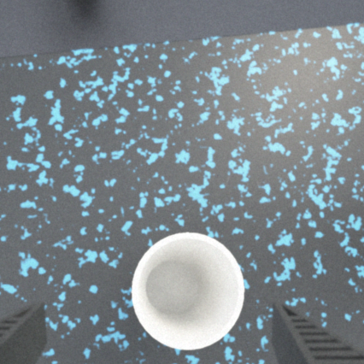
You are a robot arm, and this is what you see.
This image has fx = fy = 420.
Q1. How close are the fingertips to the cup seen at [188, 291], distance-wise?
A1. 0.198 metres

